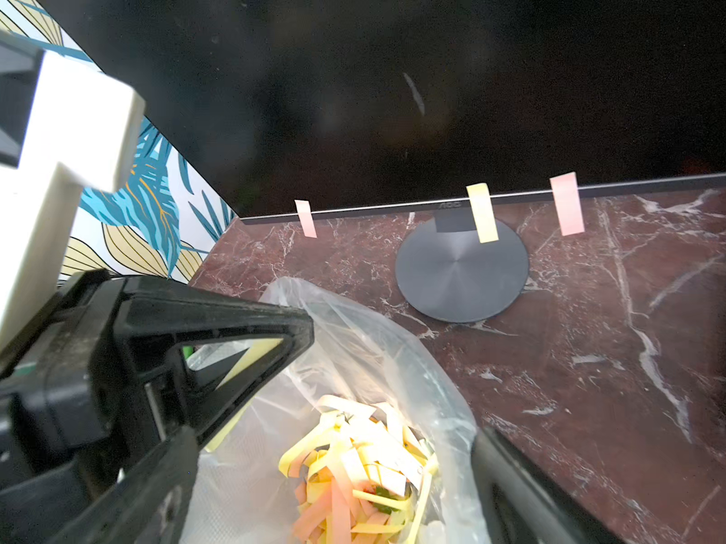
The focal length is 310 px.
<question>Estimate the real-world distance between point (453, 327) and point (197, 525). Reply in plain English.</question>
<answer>About 14.7 inches apart.</answer>
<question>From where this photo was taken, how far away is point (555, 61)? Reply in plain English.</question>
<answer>About 8.9 inches from the camera.</answer>
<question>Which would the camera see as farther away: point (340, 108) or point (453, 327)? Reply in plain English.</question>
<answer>Probably point (453, 327).</answer>
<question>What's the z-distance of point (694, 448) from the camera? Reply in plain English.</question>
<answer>Its depth is about 13.6 inches.</answer>
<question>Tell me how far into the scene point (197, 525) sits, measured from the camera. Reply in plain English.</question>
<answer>About 9.6 inches.</answer>
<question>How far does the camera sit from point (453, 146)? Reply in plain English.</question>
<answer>The camera is 11.7 inches from point (453, 146).</answer>
